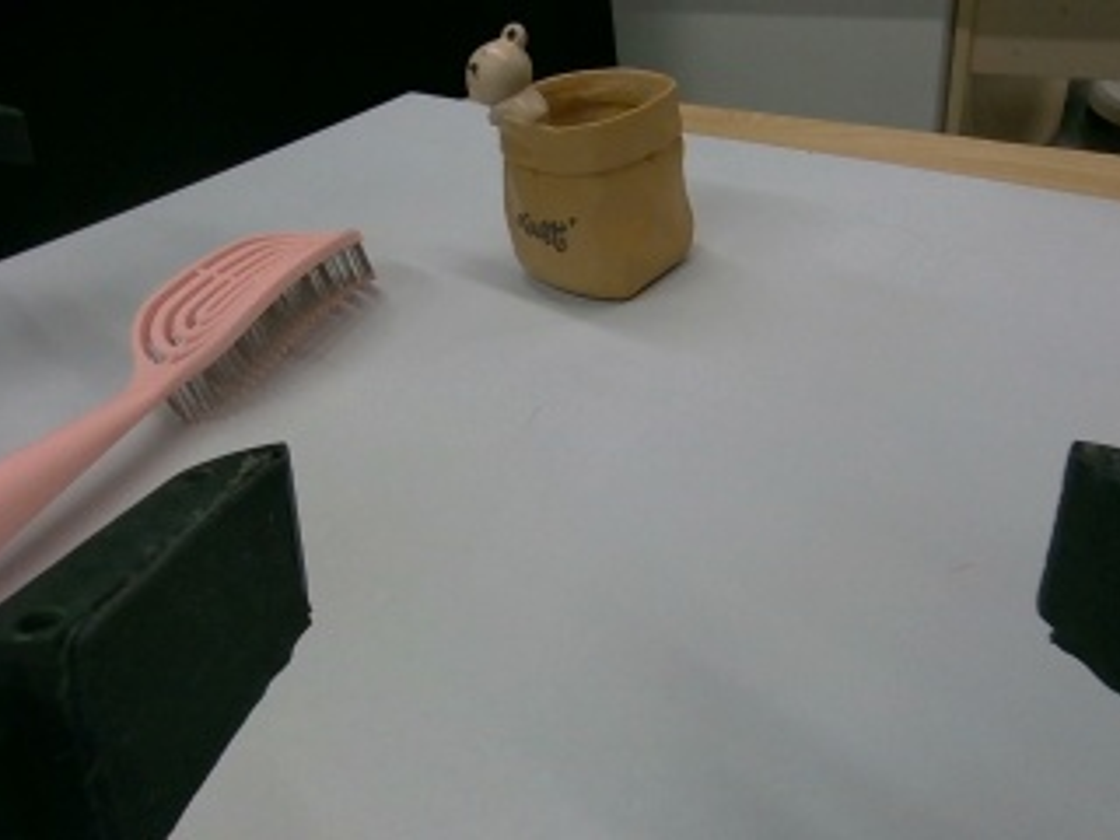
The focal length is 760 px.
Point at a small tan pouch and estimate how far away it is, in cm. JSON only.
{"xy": [596, 176], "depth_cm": 29.3}
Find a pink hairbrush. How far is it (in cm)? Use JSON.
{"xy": [141, 393], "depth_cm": 29.3}
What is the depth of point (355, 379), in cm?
31.7
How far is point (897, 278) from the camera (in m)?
0.306
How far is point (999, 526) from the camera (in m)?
0.204
